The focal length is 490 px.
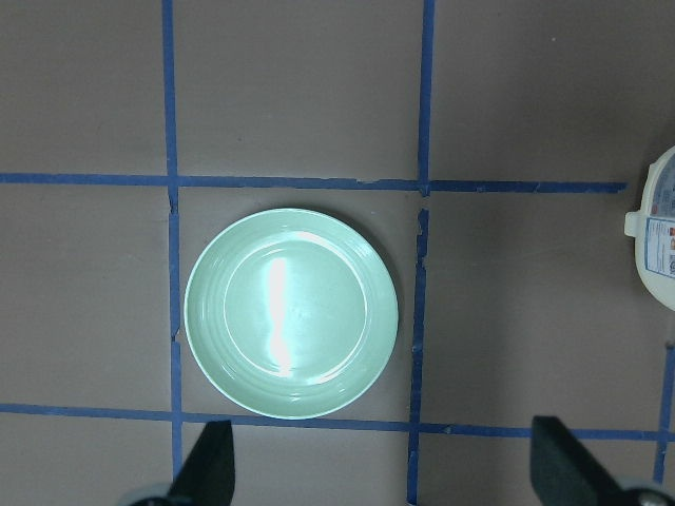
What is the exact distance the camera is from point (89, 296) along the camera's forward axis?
500mm

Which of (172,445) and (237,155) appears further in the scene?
(172,445)

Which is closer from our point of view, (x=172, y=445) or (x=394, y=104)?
(x=394, y=104)

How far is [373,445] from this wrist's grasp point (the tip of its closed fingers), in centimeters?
37.1

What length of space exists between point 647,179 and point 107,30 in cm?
52.9

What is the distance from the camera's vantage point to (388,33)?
0.453 metres

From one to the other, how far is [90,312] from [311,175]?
268mm

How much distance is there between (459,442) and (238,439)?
227mm

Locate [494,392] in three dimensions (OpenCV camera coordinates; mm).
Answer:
(154, 138, 490)

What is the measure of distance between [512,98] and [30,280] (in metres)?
0.510

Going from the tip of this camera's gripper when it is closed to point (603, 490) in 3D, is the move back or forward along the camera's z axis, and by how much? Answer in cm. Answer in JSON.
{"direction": "back", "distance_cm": 5.0}

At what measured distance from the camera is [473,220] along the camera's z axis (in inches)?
18.51

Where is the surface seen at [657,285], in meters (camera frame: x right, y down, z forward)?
(0.274, 0.026, 0.422)

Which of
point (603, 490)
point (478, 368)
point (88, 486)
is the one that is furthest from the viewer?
point (88, 486)

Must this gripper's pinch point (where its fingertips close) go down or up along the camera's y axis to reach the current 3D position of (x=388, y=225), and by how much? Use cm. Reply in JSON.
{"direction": "up", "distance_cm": 8.7}

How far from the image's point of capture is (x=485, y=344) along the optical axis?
48.4 cm

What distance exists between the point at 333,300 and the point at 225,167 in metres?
0.169

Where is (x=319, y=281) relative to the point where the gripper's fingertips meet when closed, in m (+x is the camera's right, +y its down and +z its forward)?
(-0.033, -0.031, 0.322)

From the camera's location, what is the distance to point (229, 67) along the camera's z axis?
46.5cm

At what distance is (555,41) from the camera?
446mm

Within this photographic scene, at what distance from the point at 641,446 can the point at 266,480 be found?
1.258 feet

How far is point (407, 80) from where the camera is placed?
0.457 m

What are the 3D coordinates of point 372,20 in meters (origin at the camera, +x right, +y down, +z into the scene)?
(0.030, -0.217, 0.452)

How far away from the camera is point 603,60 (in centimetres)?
44.6

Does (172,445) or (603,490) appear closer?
(603,490)

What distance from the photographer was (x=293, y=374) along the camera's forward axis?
0.496m

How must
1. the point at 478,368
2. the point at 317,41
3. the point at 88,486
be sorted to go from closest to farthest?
the point at 317,41, the point at 478,368, the point at 88,486
